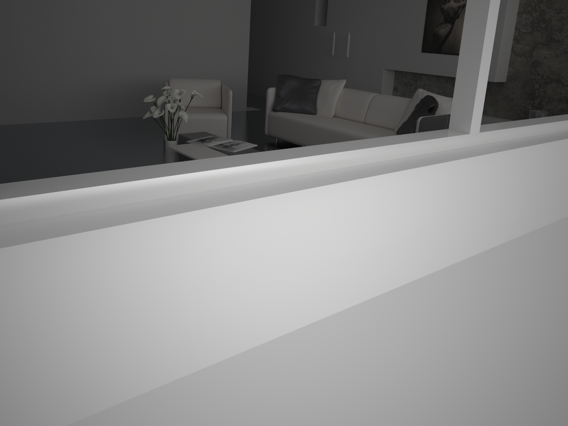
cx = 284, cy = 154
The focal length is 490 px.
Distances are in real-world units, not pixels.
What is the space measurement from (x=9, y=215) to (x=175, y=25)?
21.4 ft

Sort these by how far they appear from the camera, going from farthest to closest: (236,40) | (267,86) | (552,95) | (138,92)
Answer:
(267,86) → (236,40) → (138,92) → (552,95)

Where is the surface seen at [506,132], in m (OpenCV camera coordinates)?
(1.10, -0.11, 2.41)

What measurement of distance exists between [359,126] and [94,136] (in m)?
3.10

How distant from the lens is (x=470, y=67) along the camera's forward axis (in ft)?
7.10

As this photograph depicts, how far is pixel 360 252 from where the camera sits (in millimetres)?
2417

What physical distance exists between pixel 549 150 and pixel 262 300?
2.55 metres

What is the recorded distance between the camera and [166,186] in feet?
4.31

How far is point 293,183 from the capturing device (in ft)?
4.98

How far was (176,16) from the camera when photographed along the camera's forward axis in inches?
283

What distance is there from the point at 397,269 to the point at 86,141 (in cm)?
411

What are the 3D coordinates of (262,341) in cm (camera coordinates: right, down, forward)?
(-9, 82, 213)

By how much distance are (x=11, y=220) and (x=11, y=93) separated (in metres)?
5.78

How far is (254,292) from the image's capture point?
2035mm

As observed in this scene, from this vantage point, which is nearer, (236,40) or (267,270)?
(267,270)

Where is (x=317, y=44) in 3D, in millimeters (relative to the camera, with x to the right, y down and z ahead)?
(596, -1982, 8822)

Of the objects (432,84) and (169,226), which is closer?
(169,226)

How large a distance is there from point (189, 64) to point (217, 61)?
0.49 meters

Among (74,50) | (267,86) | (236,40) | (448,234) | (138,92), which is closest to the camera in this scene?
(448,234)

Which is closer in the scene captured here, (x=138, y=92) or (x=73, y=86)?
(x=73, y=86)

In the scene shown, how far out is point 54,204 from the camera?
3.75 ft

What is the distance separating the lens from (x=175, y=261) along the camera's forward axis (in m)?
1.76

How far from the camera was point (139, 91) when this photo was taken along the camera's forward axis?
23.3 ft
